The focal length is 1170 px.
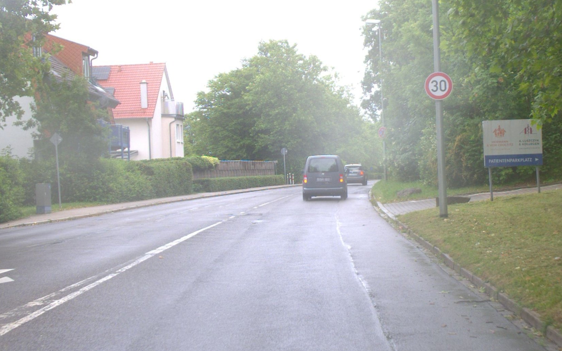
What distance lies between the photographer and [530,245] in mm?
16915

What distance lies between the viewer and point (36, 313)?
12132 mm

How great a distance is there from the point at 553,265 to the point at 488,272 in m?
1.01

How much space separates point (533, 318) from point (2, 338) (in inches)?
197

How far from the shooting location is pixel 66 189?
53.0m

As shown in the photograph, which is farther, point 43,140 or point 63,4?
point 43,140

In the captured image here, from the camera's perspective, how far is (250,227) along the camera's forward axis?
27.6 m

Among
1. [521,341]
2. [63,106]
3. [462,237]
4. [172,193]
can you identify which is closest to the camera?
[521,341]

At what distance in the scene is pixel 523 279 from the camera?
42.7 ft

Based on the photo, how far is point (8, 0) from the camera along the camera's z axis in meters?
28.7

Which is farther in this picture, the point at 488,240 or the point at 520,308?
the point at 488,240

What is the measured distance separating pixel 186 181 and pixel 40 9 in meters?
37.8

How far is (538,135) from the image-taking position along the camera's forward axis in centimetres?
3016

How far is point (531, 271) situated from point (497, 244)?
13.0ft

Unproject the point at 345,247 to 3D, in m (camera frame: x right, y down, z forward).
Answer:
(1.12, 1.25, 20.31)

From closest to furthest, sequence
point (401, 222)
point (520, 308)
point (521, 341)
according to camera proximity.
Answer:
point (521, 341)
point (520, 308)
point (401, 222)

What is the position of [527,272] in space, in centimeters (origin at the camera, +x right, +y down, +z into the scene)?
(287, 112, 1356)

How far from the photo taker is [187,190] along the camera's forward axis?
66.3m

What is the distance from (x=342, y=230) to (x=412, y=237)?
9.65 ft

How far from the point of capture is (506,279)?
13536mm

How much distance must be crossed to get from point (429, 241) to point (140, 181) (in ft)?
118

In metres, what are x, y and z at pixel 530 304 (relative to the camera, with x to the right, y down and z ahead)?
(2.47, 1.27, 11.56)

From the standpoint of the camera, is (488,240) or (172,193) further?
(172,193)
